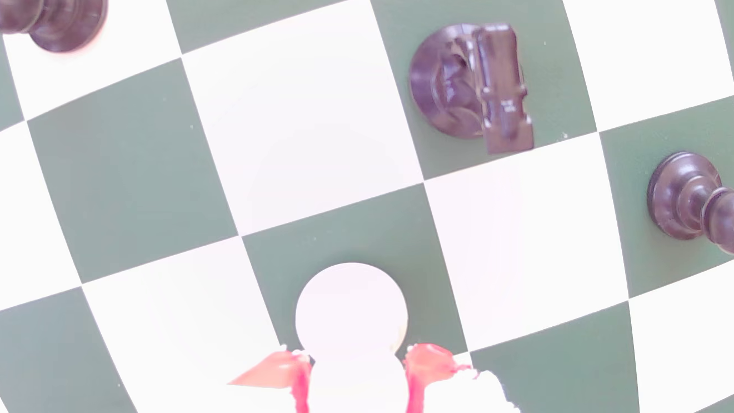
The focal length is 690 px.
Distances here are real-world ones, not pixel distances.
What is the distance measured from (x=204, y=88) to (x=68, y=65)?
30 millimetres

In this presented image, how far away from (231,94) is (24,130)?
4.6 centimetres

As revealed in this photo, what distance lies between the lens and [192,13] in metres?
0.123

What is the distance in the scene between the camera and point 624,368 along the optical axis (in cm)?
14.1

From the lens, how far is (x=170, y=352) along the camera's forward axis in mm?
138

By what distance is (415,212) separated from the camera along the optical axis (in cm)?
13.2

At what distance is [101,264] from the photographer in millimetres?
133

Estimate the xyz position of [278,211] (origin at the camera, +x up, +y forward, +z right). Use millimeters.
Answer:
(-1, 131, -17)

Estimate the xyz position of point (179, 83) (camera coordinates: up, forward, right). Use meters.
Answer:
(0.024, 0.126, -0.036)

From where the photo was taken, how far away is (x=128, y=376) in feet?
0.456

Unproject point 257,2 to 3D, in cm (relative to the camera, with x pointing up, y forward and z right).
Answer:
(3.9, 12.3, -2.0)

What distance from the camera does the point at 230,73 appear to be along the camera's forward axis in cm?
12.6

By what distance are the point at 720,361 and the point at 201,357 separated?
0.397ft

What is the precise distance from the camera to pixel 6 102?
12.5 centimetres

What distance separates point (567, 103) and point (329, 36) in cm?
4.7

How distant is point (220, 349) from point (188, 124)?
0.047 m

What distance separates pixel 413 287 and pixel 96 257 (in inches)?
2.57

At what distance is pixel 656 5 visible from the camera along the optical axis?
0.123 meters
